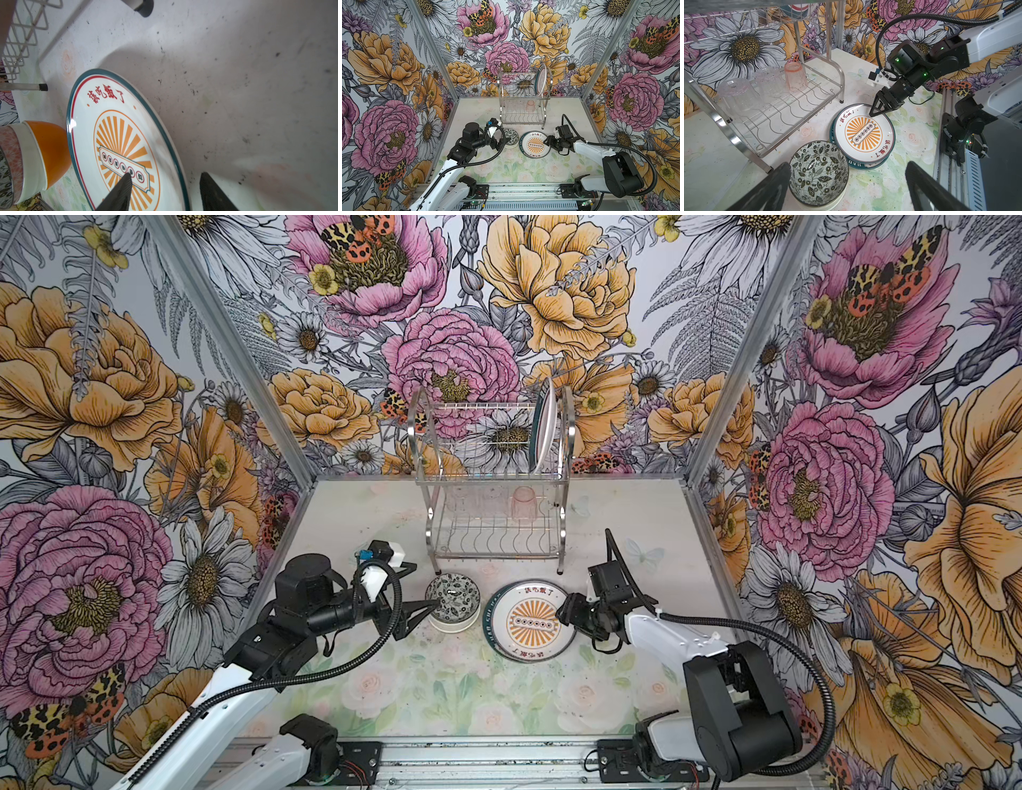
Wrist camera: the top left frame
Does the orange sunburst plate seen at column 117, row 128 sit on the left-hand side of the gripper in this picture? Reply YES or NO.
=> YES
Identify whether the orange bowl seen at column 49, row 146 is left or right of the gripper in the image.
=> Looks like left.
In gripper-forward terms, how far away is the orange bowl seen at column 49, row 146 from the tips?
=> About 0.081 m, forward only.
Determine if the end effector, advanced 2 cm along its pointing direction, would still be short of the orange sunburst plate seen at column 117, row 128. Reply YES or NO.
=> YES
